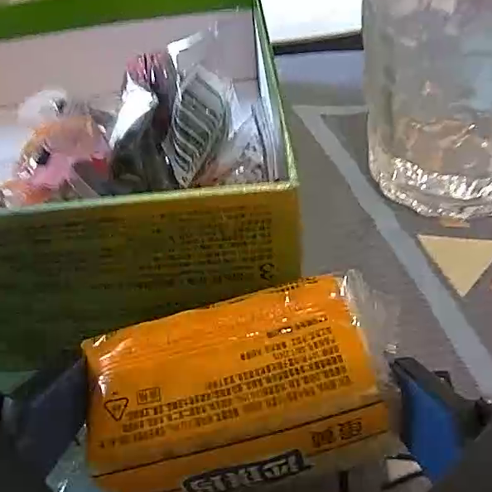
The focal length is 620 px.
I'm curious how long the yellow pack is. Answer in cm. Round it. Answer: 6 centimeters
